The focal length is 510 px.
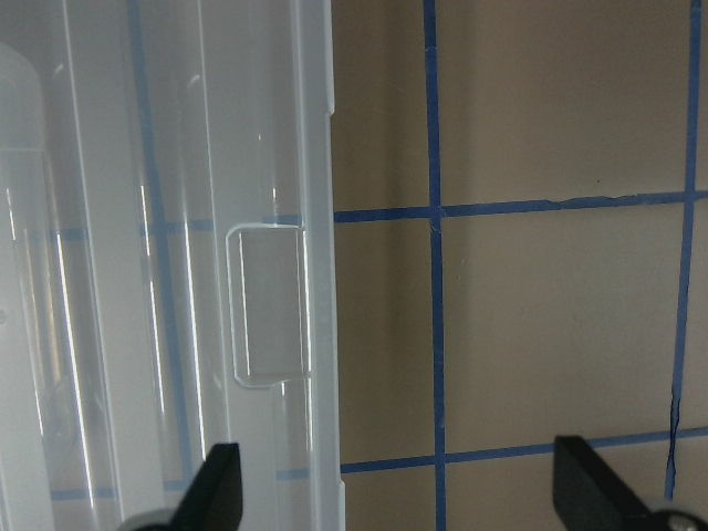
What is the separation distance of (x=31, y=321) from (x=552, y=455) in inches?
19.57

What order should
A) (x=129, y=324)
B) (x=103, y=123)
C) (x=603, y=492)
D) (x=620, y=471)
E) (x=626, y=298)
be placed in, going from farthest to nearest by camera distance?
(x=620, y=471) > (x=626, y=298) > (x=129, y=324) > (x=103, y=123) > (x=603, y=492)

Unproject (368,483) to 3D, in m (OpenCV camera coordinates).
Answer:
(0.012, 0.212, 0.499)

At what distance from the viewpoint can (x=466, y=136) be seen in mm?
446

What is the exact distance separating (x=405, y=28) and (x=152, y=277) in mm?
299

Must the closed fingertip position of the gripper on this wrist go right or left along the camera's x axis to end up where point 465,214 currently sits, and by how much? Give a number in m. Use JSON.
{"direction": "right", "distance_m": 0.085}

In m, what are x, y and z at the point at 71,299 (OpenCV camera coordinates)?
(-0.241, 0.029, 0.435)

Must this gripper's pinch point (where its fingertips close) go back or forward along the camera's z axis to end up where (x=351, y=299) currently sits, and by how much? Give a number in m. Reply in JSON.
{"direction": "forward", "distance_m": 0.303}

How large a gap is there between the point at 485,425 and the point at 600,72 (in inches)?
13.34

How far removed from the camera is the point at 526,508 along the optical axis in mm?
521

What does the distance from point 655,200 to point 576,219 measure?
0.252 feet

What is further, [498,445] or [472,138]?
[498,445]

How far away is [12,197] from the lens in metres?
0.415

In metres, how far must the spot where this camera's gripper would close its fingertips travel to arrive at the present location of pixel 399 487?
0.379

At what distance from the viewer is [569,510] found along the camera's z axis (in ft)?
0.443

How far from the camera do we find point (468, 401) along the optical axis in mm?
493

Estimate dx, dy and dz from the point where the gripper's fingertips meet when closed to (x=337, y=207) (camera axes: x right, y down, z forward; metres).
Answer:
(-0.028, -0.108, 0.287)

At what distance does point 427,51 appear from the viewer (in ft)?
1.410

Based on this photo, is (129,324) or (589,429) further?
(589,429)

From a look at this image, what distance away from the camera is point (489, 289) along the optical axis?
0.474m

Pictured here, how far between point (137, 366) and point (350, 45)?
0.331 meters

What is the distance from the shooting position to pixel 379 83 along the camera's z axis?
1.414 ft

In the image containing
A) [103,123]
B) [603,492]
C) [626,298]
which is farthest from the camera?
[626,298]

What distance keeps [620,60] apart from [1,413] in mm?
613

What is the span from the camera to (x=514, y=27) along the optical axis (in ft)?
1.420

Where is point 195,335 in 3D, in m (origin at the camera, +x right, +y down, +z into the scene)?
(-0.142, 0.062, 0.455)
